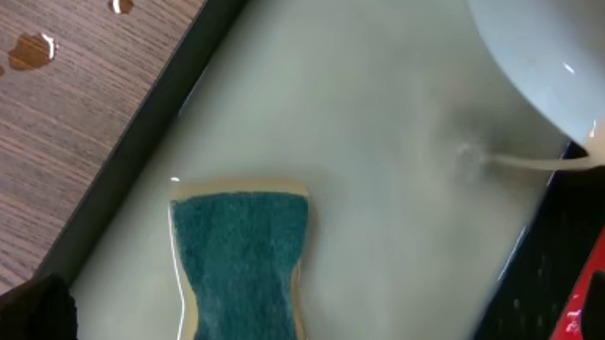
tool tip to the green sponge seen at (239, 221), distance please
Distance is 0.107 metres.
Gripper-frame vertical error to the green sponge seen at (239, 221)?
It's 0.049 metres down in the gripper's frame.
